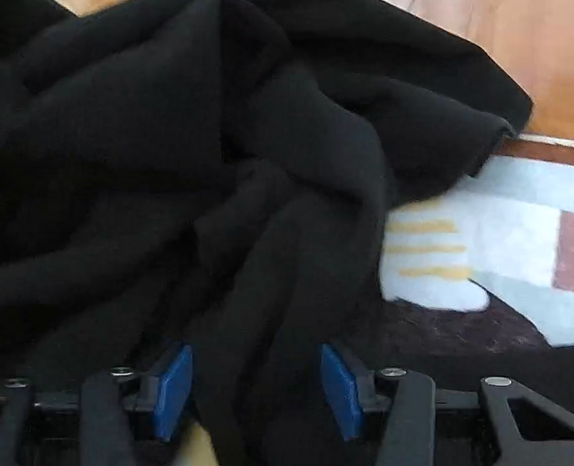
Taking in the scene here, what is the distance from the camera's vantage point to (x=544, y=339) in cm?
20.6

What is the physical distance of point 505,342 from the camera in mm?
210

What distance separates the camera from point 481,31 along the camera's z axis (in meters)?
0.382

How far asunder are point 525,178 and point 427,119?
76mm

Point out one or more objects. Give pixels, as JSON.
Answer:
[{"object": "black garment", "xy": [134, 159]}]

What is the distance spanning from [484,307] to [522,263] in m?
0.036

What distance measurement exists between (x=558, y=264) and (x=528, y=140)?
0.099 metres

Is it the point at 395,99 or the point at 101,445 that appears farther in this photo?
the point at 395,99

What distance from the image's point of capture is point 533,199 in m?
0.258

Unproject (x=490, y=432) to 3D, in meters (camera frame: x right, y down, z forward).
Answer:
(0.037, 0.035, 0.075)

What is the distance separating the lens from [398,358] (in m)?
0.213

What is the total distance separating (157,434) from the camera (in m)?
0.087

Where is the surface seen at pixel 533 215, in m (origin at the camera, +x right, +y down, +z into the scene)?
(0.144, -0.011, 0.252)

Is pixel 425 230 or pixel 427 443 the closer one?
pixel 427 443

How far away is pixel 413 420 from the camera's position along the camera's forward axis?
7.8 centimetres

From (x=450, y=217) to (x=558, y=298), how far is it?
0.079 meters

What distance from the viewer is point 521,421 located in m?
0.081
